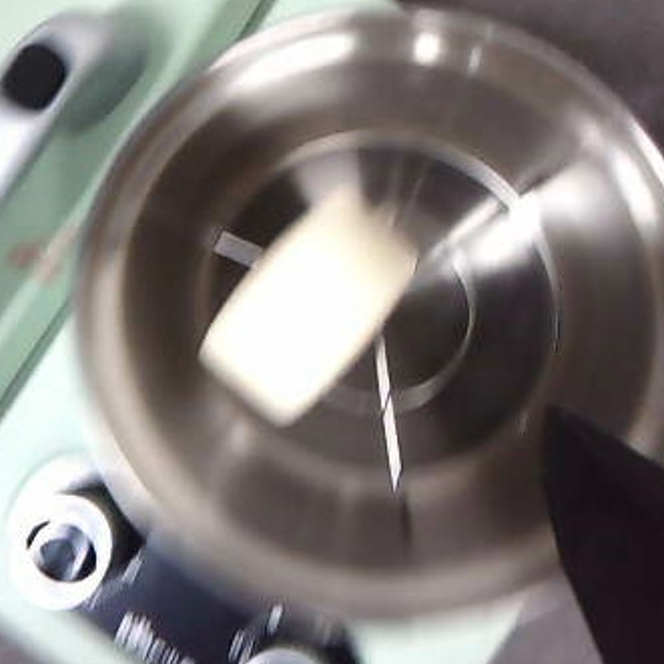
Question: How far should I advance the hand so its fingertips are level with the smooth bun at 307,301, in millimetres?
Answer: 104

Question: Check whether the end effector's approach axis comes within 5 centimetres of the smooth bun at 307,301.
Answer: Yes.

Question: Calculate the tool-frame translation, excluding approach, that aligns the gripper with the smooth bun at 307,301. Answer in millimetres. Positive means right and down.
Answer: 12, 30

